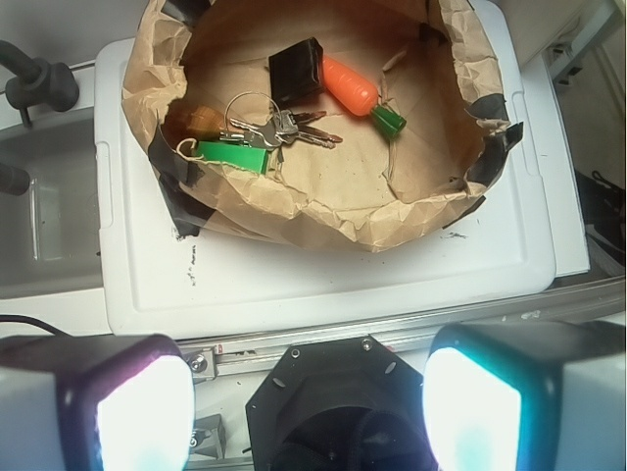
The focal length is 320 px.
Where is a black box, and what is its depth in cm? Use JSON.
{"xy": [297, 68], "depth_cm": 27.5}
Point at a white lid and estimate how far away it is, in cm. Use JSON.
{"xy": [323, 275], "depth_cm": 28.7}
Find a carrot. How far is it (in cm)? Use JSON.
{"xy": [350, 84], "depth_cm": 27.9}
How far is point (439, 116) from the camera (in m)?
0.294
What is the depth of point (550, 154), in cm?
29.3
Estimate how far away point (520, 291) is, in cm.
28.1
